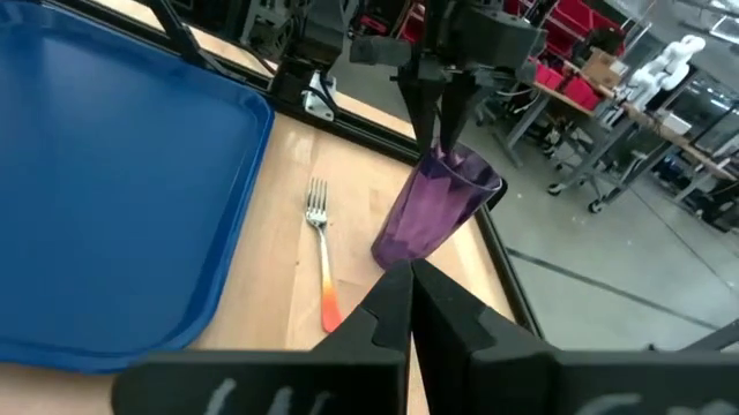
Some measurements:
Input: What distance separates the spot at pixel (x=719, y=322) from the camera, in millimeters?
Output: 3062 mm
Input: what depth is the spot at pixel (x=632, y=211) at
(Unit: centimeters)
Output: 422 cm
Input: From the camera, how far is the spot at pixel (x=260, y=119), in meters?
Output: 0.53 m
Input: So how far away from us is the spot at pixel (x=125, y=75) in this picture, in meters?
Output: 0.47 m
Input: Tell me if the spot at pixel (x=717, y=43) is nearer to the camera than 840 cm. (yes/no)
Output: Yes
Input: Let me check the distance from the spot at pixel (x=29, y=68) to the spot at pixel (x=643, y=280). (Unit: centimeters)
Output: 370 cm
